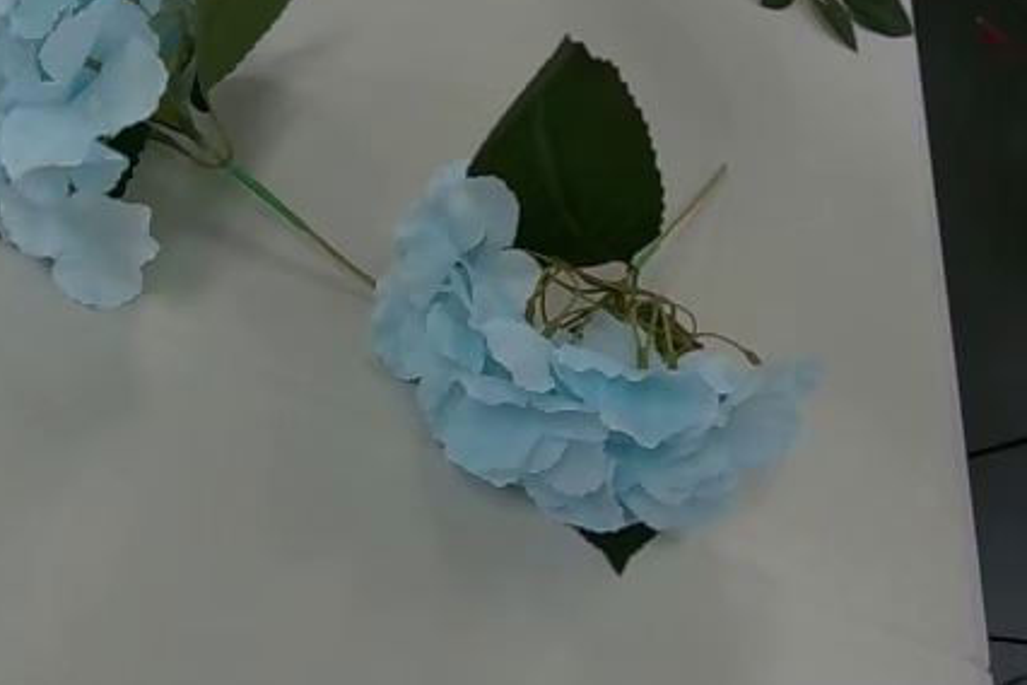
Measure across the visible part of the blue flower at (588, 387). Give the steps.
True size ≈ 16.2 cm
Opposite edges: (391, 272), (740, 477)
Size in the image = sqrt((740 - 391)^2 + (477 - 272)^2) = 405 px
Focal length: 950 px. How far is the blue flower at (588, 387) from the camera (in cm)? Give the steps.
Depth = focal length * true size / size in the image = 950 * 16.2 / 405 = 38.0 cm
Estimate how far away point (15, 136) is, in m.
0.311
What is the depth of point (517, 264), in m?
0.374
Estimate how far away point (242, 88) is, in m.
0.450
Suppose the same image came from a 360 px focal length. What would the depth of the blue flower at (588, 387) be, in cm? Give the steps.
Depth = focal length * true size / size in the image = 360 * 16.2 / 405 = 14.4 cm
